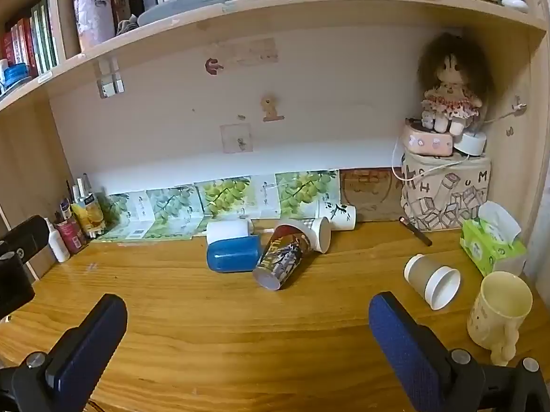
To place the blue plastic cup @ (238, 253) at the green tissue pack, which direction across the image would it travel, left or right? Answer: right
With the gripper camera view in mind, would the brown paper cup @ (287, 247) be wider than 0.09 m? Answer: no
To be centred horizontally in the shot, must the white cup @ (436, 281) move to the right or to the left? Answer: left
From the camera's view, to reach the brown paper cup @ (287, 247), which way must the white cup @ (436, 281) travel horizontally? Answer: left
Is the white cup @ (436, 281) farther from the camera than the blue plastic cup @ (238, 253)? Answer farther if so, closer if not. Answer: closer
